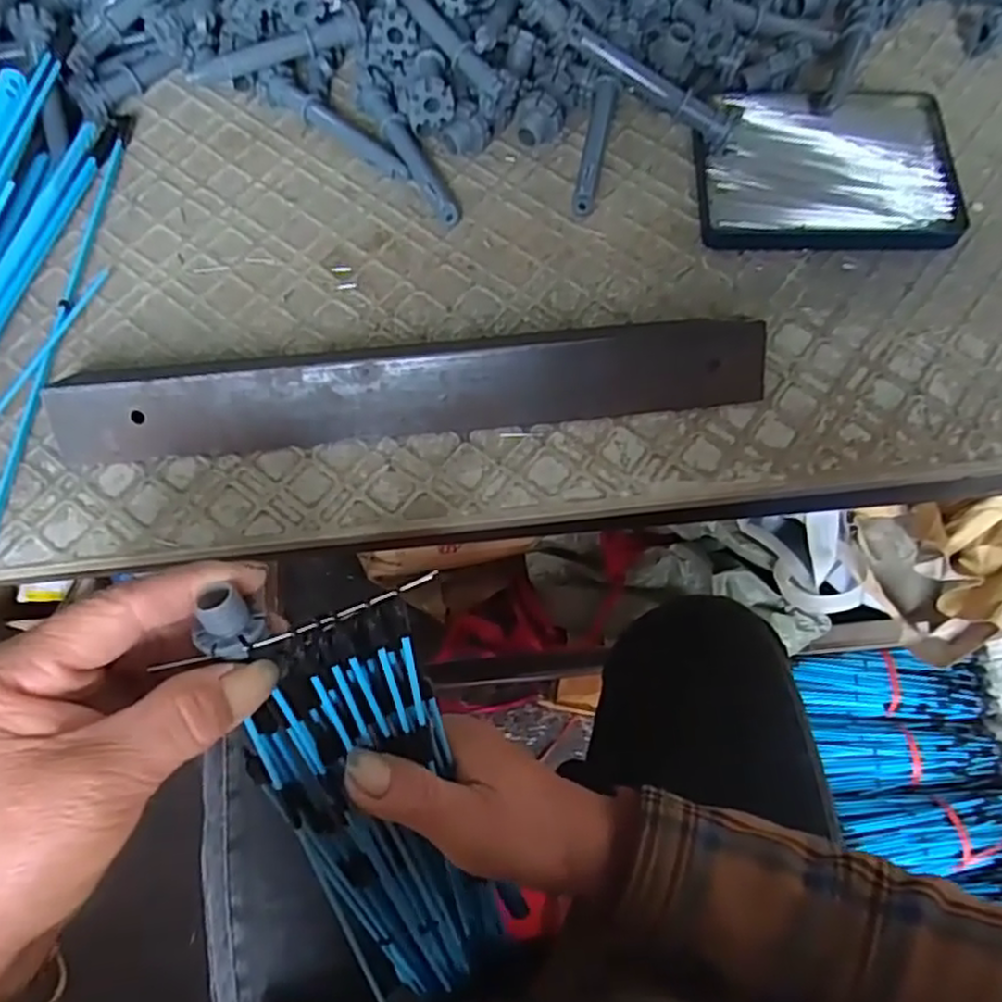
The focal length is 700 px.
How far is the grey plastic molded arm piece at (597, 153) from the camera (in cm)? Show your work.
Endpoints: (609, 76), (582, 217)
Real size ≈ 7.4 cm
Size in pixels = √((609 - 582)² + (217 - 76)²) = 144 px
Distance = focal length · real size / size in pixels = 700 · 7.4 / 144 = 36.0 cm
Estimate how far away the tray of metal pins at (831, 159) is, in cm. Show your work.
Endpoints: (695, 169), (954, 169)
Real size ≈ 13.5 cm
Size in pixels = 954 - 695 = 259 px
Distance = focal length · real size / size in pixels = 700 · 13.5 / 259 = 36.5 cm
